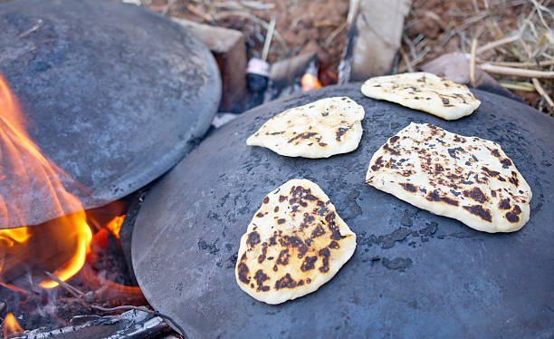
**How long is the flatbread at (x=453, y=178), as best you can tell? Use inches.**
around 6.5 inches

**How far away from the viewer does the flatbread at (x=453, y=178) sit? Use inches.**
around 17.7 inches

